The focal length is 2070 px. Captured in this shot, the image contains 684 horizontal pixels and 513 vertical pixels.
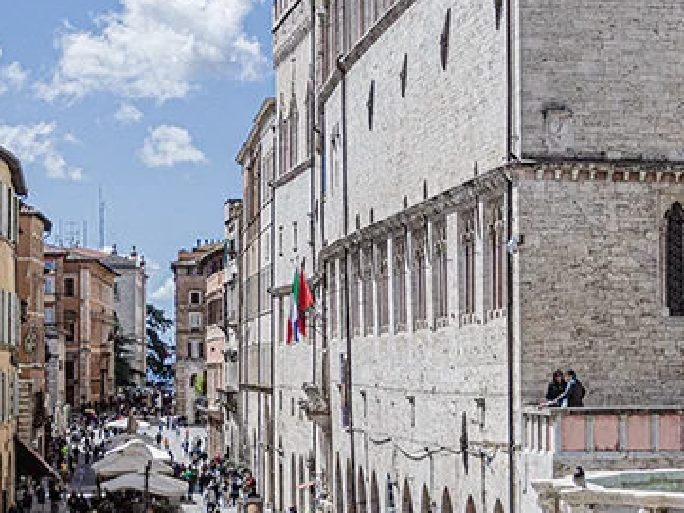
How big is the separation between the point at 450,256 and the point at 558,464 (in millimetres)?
8744

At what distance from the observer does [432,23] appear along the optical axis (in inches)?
1455

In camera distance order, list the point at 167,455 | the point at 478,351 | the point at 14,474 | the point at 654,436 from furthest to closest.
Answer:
1. the point at 14,474
2. the point at 167,455
3. the point at 478,351
4. the point at 654,436

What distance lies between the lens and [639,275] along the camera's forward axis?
30319 mm

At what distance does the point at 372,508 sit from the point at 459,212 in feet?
36.8

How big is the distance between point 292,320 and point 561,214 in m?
25.8

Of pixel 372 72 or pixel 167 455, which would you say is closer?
pixel 372 72

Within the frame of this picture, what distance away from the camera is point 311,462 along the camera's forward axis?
5660cm

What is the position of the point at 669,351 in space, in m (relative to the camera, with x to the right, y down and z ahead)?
(4.85, 1.40, 30.43)

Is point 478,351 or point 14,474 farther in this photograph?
point 14,474

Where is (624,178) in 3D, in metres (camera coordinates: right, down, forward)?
(4.15, -1.14, 30.30)

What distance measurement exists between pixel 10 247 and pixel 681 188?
3742 centimetres

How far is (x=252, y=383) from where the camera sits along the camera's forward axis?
7539 cm

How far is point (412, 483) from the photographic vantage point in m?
38.6

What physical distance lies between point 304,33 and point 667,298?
29.9 m

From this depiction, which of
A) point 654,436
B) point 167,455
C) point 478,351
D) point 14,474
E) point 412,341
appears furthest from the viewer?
point 14,474

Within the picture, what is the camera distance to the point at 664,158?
30.4 meters

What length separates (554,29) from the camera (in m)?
30.4

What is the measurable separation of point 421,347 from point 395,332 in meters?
3.20

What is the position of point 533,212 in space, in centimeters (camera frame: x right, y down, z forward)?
(279, -64, 3012)

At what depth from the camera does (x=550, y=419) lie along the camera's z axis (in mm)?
27833

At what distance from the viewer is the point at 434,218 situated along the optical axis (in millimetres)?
37022

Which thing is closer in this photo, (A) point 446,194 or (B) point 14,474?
(A) point 446,194
